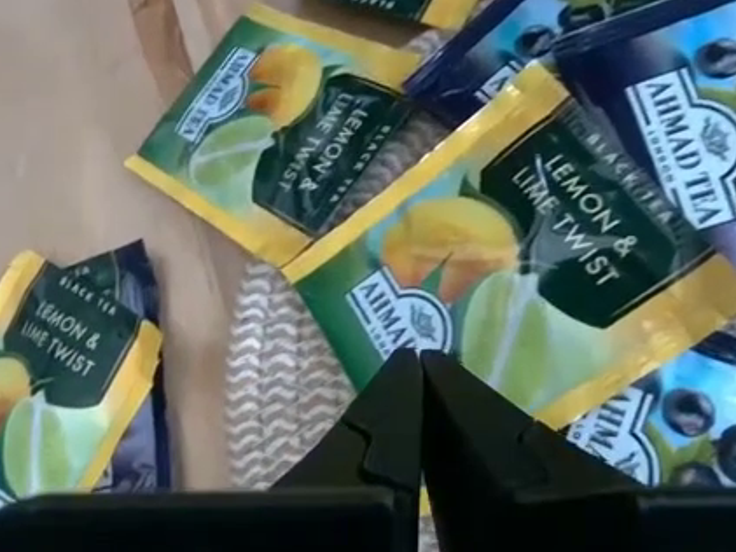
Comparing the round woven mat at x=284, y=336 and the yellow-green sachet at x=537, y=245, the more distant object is the round woven mat.
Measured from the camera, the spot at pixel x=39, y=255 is 16.6 centimeters away.
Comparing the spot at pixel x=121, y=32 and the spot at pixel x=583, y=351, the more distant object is the spot at pixel x=121, y=32.
